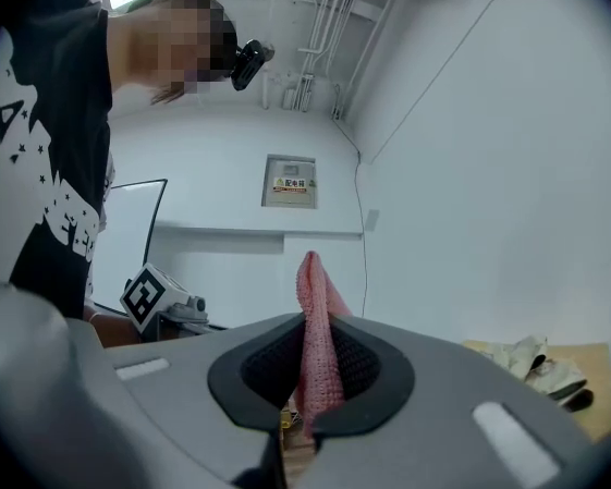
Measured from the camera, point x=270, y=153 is 55.3 in away.
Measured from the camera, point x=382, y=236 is 48.1 in away.
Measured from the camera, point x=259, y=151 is 54.7 in away.
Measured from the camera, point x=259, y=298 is 47.8 in away.
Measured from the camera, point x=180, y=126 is 52.1 in away.
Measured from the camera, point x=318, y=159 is 58.0 in away.
